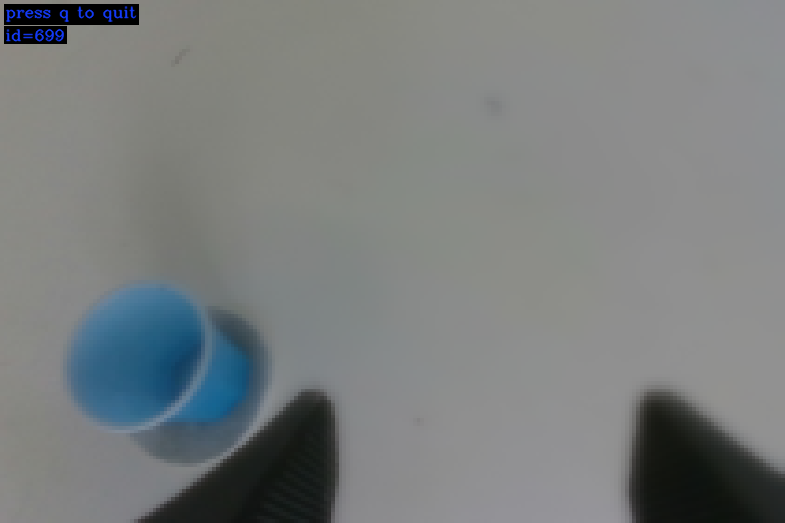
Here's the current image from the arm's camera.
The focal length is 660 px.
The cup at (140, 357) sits 29 cm from the gripper's fingertips.
